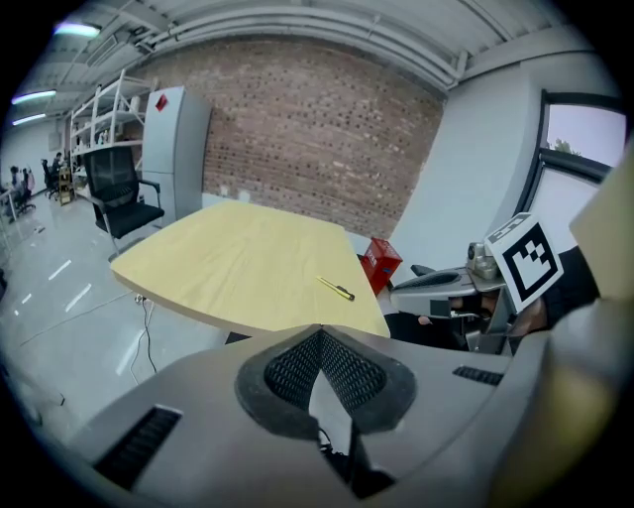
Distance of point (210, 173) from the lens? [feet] Approximately 4.8 ft
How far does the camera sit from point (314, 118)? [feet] Approximately 4.0 ft
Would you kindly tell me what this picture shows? It shows a wide-angle view from a gripper facing a pale wooden table with a small yellow and black tool on it, in a workspace with a brick wall, an office chair and a tall grey cabinet.
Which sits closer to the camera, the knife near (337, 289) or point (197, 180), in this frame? The knife near (337, 289)
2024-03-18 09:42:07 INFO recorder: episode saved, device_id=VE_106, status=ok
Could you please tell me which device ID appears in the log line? The device ID in the log line is VE_106.
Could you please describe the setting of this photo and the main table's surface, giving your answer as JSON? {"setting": "indoor workspace with a brick wall and a shiny floor", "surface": "light yellow wood-look tabletop"}
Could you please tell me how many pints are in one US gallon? Eight pints
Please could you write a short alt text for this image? A fisheye view of a gripper in front of a light wooden table in a brick-walled workspace.
